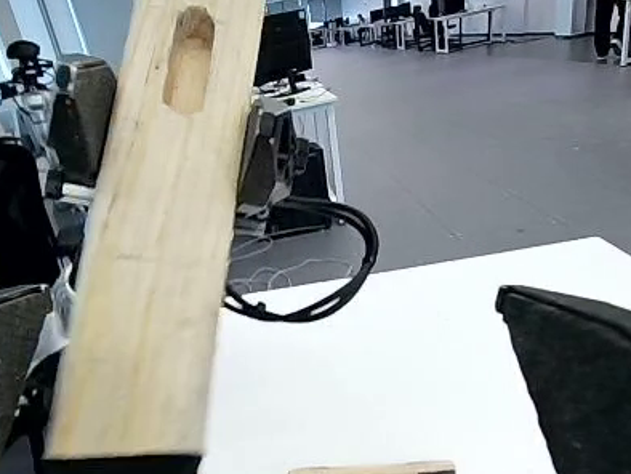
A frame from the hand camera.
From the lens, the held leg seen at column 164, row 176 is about 0.130 m away.
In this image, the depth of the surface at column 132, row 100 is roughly 0.135 m.
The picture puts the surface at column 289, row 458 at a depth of 0.447 m.
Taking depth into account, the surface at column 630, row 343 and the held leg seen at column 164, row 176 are 0.108 m apart.
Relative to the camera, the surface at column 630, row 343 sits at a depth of 0.065 m.
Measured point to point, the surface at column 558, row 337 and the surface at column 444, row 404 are 0.444 m apart.
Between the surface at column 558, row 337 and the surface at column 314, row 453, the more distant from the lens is the surface at column 314, row 453.
